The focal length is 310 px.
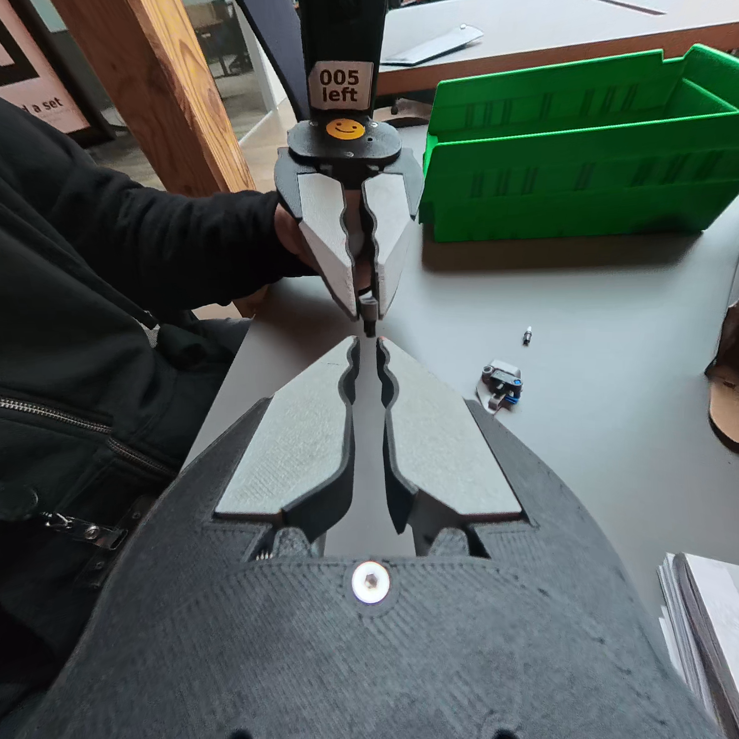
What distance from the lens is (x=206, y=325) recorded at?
18.99 inches

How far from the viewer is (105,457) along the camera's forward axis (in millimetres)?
242

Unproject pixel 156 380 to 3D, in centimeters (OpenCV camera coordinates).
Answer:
(-21.1, 1.0, 30.8)

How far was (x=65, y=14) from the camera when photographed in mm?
591

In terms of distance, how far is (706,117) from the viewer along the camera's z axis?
23.5 cm

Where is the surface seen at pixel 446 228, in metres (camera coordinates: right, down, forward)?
(0.085, -0.157, 0.343)

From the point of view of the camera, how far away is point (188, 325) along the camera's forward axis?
1.487 feet

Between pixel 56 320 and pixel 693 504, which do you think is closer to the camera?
pixel 693 504

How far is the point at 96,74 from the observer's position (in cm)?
66.0

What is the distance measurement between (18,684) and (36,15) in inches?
31.18

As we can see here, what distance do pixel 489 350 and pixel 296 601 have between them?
0.245m

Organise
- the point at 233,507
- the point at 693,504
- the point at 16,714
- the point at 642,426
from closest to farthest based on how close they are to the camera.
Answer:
the point at 233,507 < the point at 693,504 < the point at 642,426 < the point at 16,714

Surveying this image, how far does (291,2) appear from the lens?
105.4 cm

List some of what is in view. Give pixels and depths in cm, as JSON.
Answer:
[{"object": "small dark peg", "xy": [368, 311], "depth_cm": 14.6}, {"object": "loose pin", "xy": [527, 335], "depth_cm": 25.6}]

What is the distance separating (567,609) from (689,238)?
1.391 ft

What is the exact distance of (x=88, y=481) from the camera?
9.37 inches

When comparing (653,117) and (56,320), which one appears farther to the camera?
(653,117)

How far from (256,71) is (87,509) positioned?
4.881m
